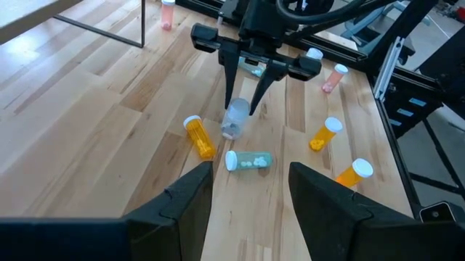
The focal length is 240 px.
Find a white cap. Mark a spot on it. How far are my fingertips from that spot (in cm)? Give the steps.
Where the fingertips would meet: at (255, 173), depth ≈ 11.0 cm
White cap: at (362, 167), depth ≈ 31.8 cm
Ahead = object depth - fingertip depth = 31.8 - 11.0 = 20.8 cm
Right of the fingertips ≈ 16.4 cm
Down from the fingertips ≈ 2.8 cm
Distance = √(ahead² + right² + down²) = √(20.8² + 16.4² + 2.8²) = 26.6 cm
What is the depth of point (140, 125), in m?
0.344
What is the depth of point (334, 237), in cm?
7.0
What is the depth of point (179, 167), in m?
0.319
